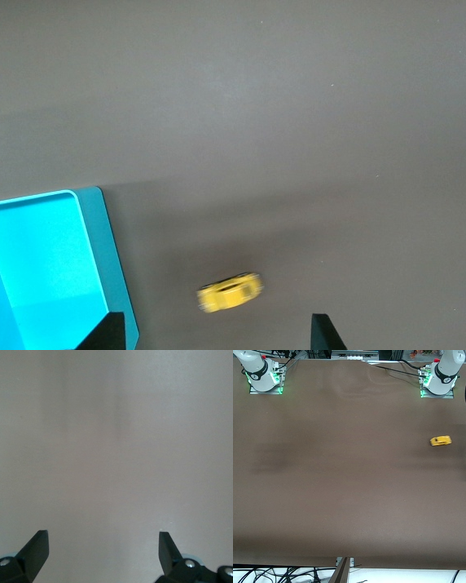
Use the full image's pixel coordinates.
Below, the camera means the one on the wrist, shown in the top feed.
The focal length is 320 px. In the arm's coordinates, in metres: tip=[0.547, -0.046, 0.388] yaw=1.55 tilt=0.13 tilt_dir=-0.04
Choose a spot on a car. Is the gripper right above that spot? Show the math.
Car: at (230, 291)
Going straight down, the gripper lands at: (234, 185)
Gap right in the picture ≈ -0.010 m
Gap up in the picture ≈ -0.167 m
Picture right, in the arm's axes = (cos(yaw), sin(yaw)) = (cos(1.55), sin(1.55)) = (0.021, 1.000)
Picture up, in the arm's axes = (-sin(yaw), cos(yaw)) = (-1.000, 0.021)
Move = gap right × picture right + gap up × picture up = -0.010 × (0.021, 1.000) + (-0.167) × (-1.000, 0.021) = (0.167, -0.014) m
Target = tip + move = (0.547, -0.046) + (0.167, -0.014) = (0.714, -0.060) m
Distance to move = √(0.167² + (-0.014)²) = 0.168 m
Lined up (within 0.02 m)? 0.168 ≥ 0.02, so no
